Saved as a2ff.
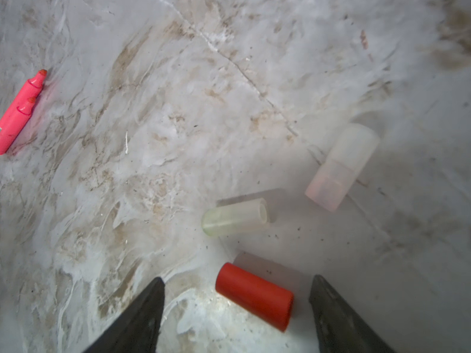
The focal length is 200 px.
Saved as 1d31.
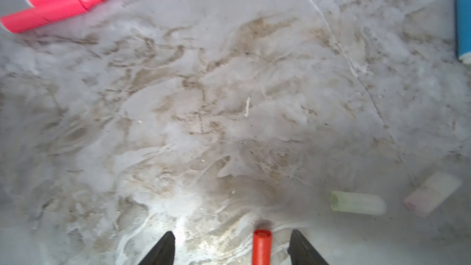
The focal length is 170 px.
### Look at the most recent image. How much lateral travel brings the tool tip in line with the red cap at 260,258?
0.023 m right

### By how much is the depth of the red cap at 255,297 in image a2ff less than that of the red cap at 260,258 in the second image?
0.046 m

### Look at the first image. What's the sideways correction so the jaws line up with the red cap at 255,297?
0.008 m right

